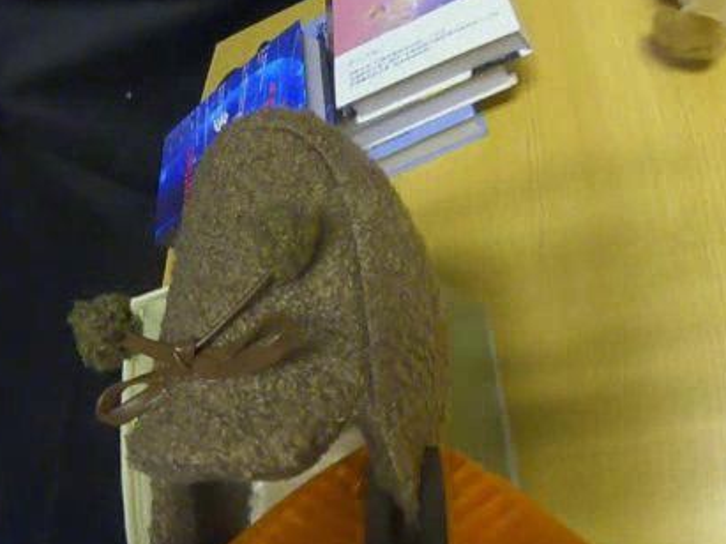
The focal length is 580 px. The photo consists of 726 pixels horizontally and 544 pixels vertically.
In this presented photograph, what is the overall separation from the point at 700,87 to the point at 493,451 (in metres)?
0.348

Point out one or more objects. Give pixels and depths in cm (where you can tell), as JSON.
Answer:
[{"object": "shoe", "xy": [301, 309]}, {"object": "blue box", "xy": [239, 106]}, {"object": "storage box", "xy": [483, 371], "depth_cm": 40.9}]

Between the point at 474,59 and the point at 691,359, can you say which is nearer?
the point at 691,359

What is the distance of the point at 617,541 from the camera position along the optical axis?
31.6 cm

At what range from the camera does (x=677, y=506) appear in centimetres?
30.2

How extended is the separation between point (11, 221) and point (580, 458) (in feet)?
3.121

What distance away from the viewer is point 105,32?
2.792ft

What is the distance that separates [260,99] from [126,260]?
23.53 inches

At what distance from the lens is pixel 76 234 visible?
962 millimetres

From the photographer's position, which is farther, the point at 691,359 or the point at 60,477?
the point at 60,477

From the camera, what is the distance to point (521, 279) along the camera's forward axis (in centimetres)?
41.5

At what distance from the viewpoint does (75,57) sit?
0.874 m

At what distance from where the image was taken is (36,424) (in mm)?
831

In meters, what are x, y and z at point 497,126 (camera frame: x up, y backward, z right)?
(0.140, -0.465, 0.112)

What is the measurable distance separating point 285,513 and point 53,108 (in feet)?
3.514

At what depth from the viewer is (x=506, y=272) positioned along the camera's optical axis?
1.393 feet

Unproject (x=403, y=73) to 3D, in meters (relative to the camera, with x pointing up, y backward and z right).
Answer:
(0.171, -0.412, 0.029)

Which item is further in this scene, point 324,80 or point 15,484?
point 15,484
